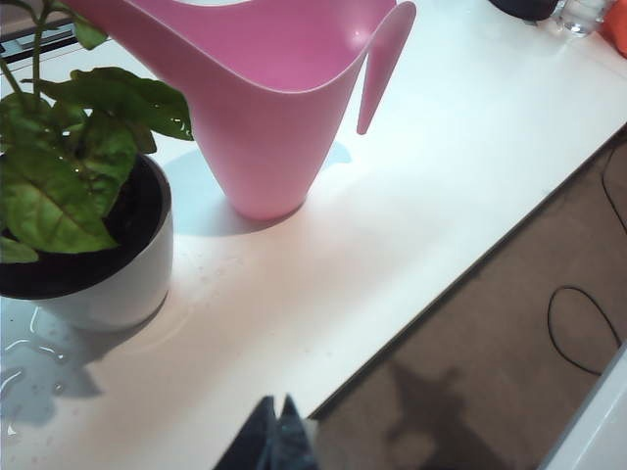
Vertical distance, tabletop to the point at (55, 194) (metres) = 0.213
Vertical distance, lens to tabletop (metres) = 0.390
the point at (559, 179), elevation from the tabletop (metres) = 0.000
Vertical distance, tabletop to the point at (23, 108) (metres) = 0.222
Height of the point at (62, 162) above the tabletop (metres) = 0.218
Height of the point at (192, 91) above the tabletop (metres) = 0.197
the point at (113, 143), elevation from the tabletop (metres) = 0.213
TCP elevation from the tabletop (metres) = 0.290
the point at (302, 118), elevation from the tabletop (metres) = 0.170
